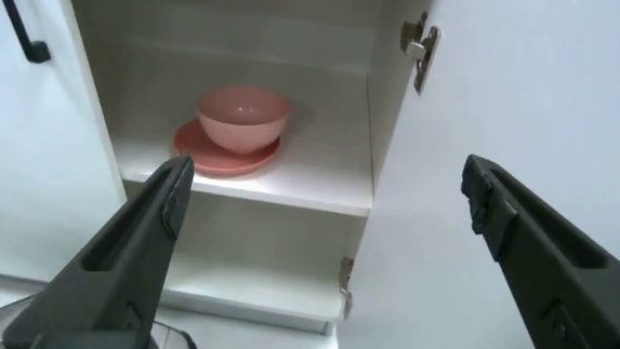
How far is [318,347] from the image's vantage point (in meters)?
0.739

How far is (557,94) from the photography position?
0.599 ft

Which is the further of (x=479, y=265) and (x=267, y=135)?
(x=267, y=135)

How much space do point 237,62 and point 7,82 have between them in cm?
46.9

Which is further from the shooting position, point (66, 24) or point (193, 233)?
point (193, 233)

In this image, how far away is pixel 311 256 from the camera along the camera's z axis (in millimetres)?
751

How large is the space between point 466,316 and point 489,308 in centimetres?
2.6

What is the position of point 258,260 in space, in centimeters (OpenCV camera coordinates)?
(-10.9, 18.2, 73.8)

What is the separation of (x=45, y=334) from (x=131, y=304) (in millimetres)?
20

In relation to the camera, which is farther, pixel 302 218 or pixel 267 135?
pixel 302 218

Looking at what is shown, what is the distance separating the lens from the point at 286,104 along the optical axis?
55.5cm

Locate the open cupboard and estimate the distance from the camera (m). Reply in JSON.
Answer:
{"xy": [318, 44], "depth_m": 0.851}

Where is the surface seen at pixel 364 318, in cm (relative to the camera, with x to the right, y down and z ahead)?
(7.5, 20.1, 49.1)

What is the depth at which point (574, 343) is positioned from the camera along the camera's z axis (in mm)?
71

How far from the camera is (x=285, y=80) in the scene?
30.36 inches

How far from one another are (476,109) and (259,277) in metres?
0.573

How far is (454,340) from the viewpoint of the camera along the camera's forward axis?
25.7cm

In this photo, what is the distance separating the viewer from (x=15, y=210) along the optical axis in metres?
0.557
